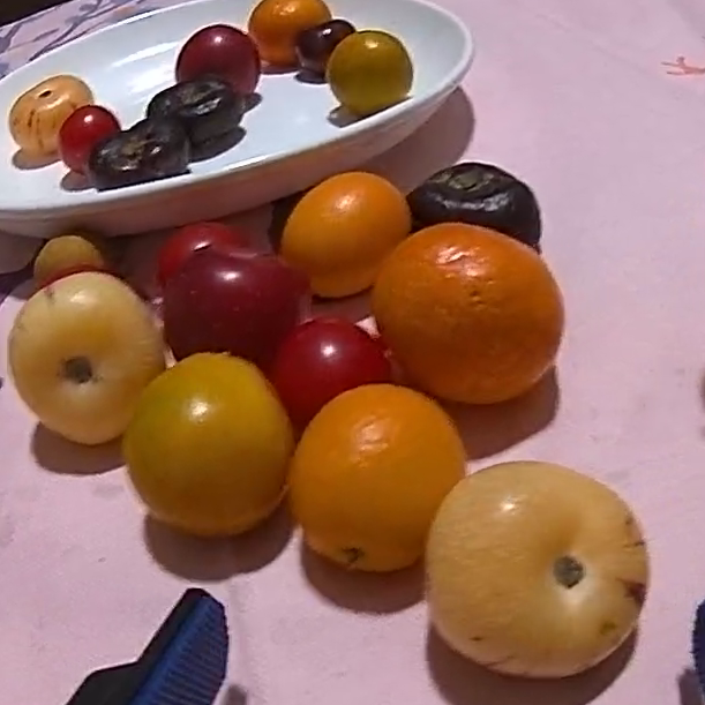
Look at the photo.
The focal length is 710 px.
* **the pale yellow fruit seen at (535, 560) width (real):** 1.5 inches
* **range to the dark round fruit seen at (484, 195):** 8.5 inches
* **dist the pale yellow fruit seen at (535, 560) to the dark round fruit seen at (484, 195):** 5.4 inches
